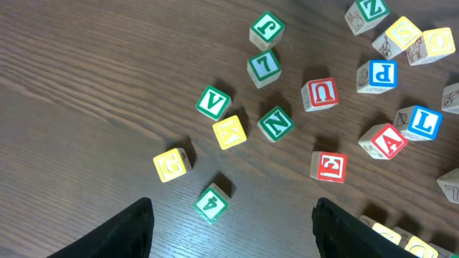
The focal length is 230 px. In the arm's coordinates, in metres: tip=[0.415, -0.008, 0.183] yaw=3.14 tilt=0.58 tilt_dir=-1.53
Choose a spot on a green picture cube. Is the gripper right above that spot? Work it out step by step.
Green picture cube: pixel (214, 102)
Where the gripper would land: (235, 175)
Gap right in the picture ≈ -0.023 m
Gap up in the picture ≈ 0.083 m
Picture right, in the arm's axes = (cos(yaw), sin(yaw)) = (cos(3.14), sin(3.14)) = (-1.000, 0.002)
Picture up, in the arm's axes = (-sin(yaw), cos(yaw)) = (-0.002, -1.000)
Move = gap right · picture right + gap up · picture up = -0.023 · (-1.000, 0.002) + 0.083 · (-0.002, -1.000) = (0.023, -0.083) m
Target = tip + move = (0.415, -0.008) + (0.023, -0.083) = (0.438, -0.091) m
Length of the move = √(0.023² + (-0.083)²) = 0.086 m
Lined up (within 0.02 m)? 0.086 ≥ 0.02, so no
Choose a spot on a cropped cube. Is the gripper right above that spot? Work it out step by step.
Cropped cube: pixel (267, 28)
Where the gripper would land: (235, 175)
Gap right in the picture ≈ 0.037 m
Gap up in the picture ≈ 0.170 m
Picture right, in the arm's axes = (cos(yaw), sin(yaw)) = (cos(3.14), sin(3.14)) = (-1.000, 0.002)
Picture up, in the arm's axes = (-sin(yaw), cos(yaw)) = (-0.002, -1.000)
Move = gap right · picture right + gap up · picture up = 0.037 · (-1.000, 0.002) + 0.170 · (-0.002, -1.000) = (-0.037, -0.170) m
Target = tip + move = (0.415, -0.008) + (-0.037, -0.170) = (0.378, -0.178) m
Length of the move = √((-0.037)² + (-0.170)²) = 0.174 m
Lined up (within 0.02 m)? 0.174 ≥ 0.02, so no
